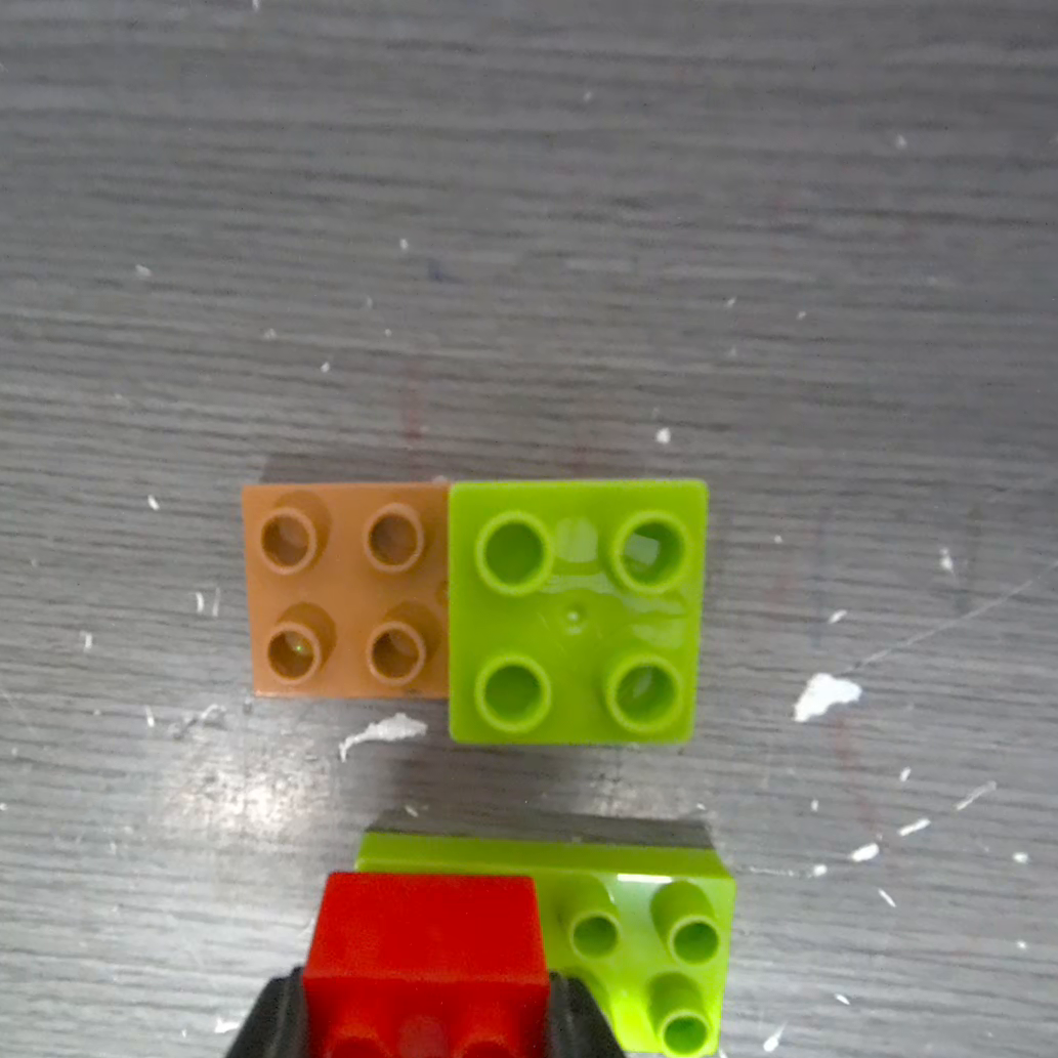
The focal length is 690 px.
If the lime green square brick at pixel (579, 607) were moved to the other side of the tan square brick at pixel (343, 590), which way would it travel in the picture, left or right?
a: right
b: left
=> b
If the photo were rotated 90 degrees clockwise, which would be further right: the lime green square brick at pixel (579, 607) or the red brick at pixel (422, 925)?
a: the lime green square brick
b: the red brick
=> a
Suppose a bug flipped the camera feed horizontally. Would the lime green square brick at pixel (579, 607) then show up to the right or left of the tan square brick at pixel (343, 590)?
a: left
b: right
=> a
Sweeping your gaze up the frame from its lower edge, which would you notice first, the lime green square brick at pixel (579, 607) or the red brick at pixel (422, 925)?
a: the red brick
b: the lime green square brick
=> a
